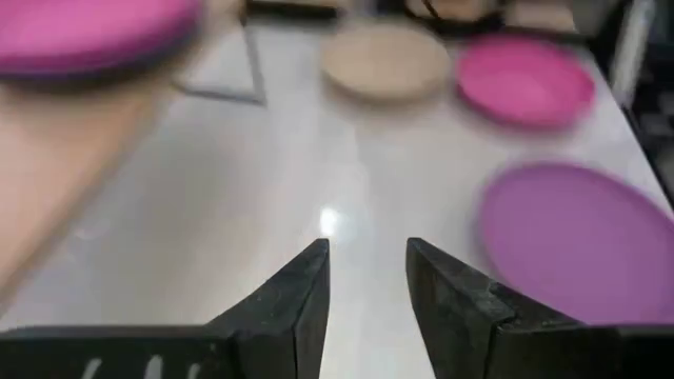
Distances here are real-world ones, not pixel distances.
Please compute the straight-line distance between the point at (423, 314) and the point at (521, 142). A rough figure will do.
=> ~41 cm
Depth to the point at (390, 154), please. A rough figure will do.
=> About 42 cm from the camera.
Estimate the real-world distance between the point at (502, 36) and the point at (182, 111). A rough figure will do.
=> Straight line: 51 cm.
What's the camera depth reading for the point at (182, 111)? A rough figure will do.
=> About 46 cm from the camera.
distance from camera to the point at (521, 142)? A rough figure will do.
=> 43 cm from the camera.
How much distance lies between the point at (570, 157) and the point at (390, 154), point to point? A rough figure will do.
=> Somewhere around 22 cm.
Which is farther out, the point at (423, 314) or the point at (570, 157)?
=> The point at (570, 157) is farther.
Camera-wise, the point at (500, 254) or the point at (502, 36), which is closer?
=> It looks like the point at (500, 254) is nearer.
